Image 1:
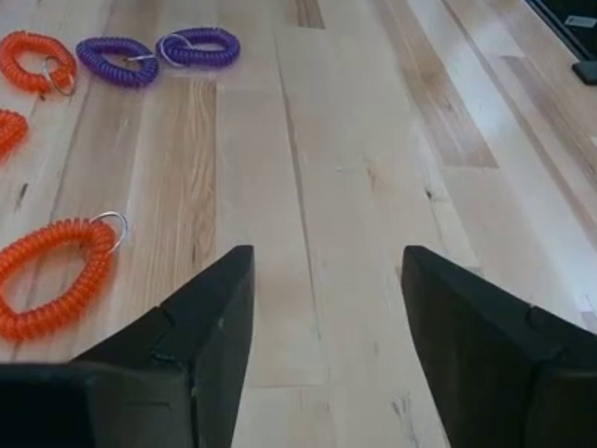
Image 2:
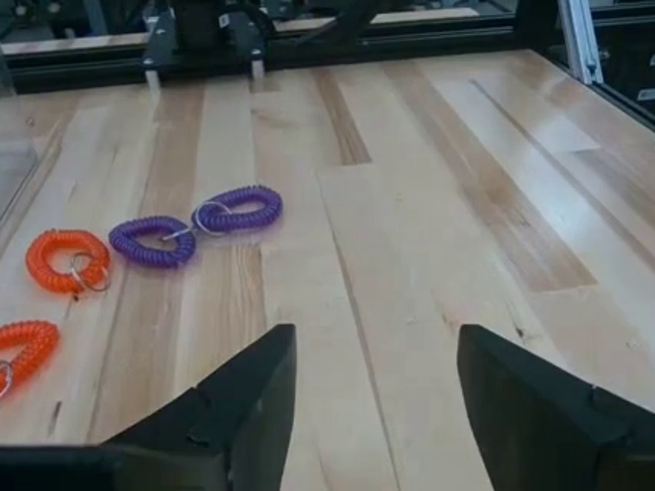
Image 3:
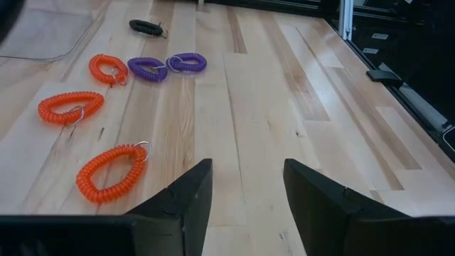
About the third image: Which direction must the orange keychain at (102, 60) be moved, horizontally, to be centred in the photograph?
Right
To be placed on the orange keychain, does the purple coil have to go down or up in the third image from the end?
Down
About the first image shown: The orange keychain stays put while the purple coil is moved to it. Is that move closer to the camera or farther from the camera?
Closer
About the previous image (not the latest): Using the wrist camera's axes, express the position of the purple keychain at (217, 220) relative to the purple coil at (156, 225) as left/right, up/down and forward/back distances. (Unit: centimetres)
3.9 cm to the right / 0.3 cm up / 0.1 cm forward
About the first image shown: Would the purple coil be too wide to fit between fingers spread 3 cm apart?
Yes
